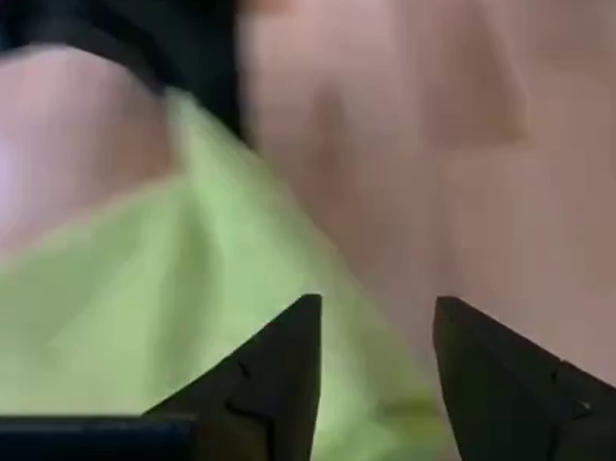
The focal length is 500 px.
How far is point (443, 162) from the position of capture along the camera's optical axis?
18.2cm

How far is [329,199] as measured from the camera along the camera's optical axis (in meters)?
0.181

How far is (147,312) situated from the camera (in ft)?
0.569

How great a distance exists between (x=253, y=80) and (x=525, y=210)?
125 mm

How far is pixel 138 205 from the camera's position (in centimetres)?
19.5

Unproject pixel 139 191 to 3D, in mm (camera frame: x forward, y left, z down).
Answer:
(199, 65, -15)

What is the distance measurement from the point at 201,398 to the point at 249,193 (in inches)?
5.13

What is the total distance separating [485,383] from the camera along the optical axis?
0.077 meters

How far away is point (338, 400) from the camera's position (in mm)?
147

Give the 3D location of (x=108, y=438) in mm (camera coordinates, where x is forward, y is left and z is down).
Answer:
(36, 14, 15)

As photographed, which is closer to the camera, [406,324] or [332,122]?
[406,324]

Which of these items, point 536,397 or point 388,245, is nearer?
point 536,397

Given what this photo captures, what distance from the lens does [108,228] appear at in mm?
191

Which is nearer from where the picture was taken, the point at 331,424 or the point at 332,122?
the point at 331,424

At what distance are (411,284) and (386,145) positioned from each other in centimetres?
5.8

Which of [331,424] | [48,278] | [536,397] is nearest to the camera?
[536,397]

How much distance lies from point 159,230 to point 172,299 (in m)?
0.029

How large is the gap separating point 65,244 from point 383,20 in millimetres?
165

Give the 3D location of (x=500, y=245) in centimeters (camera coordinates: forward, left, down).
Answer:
(16.2, -6.4, 0.5)

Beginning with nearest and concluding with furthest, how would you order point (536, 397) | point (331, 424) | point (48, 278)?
1. point (536, 397)
2. point (331, 424)
3. point (48, 278)

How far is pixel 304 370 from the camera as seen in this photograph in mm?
77

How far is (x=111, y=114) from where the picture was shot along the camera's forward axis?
0.736 feet

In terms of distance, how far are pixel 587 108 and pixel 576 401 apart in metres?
0.161
